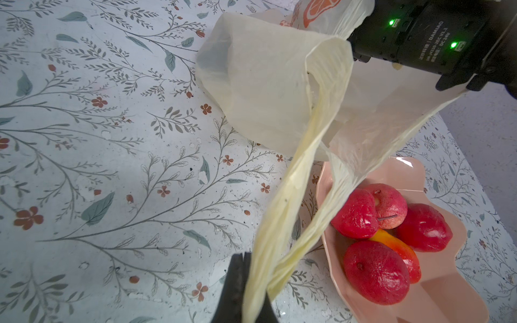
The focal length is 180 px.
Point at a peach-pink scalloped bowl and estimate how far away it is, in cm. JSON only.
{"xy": [442, 299], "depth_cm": 22.5}
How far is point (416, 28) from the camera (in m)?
0.17
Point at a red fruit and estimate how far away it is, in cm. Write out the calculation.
Pixel: (376, 270)
Edge pixels: (360, 294), (392, 250)
Size in pixels = √((392 - 360)² + (294 - 250)²) = 54 px
True size ≈ 5.7 cm
Distance = focal length · true size / size in pixels = 180 · 5.7 / 54 = 19.0 cm
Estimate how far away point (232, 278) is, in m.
0.07
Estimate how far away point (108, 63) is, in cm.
23.7
